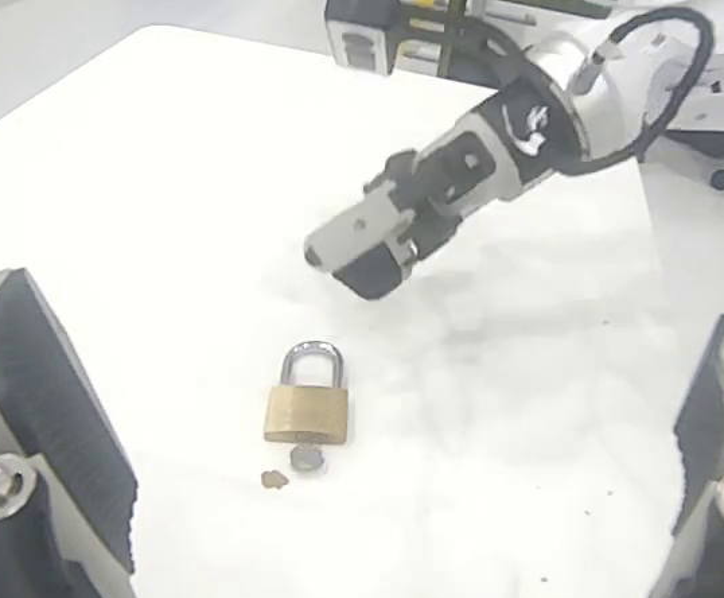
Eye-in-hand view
When you look at this photo, can you tell me which of the two, the spot at <703, 173> or the spot at <647, 387>, is positioned farther away from the camera that took it?
=> spot at <703, 173>
What depth would a depth sensor at the camera report for the spot at <279, 540> (mm)? Just the number.
=> 312
Pick the farther one: the spot at <353, 387> or the spot at <182, 158>.
=> spot at <182, 158>
